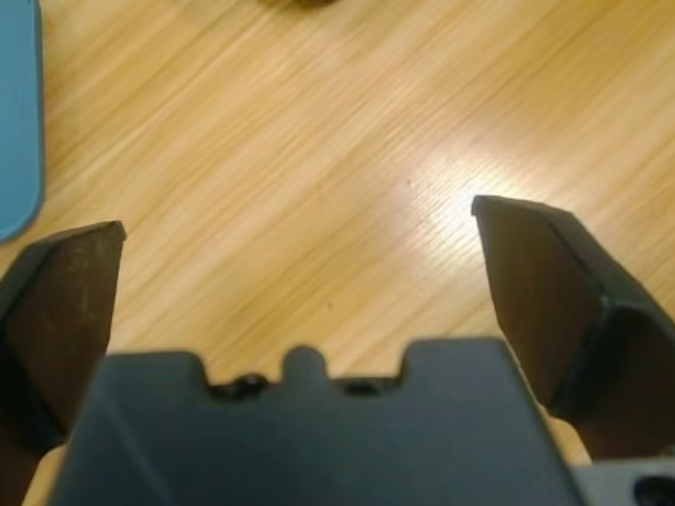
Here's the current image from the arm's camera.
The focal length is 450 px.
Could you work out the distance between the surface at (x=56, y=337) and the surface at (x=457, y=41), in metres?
0.266
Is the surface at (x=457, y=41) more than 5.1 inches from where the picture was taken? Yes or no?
yes
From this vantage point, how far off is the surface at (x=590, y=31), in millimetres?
280
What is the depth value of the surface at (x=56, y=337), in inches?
3.3
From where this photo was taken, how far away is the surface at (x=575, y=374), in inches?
3.4
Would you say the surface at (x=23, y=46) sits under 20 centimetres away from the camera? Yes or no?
no
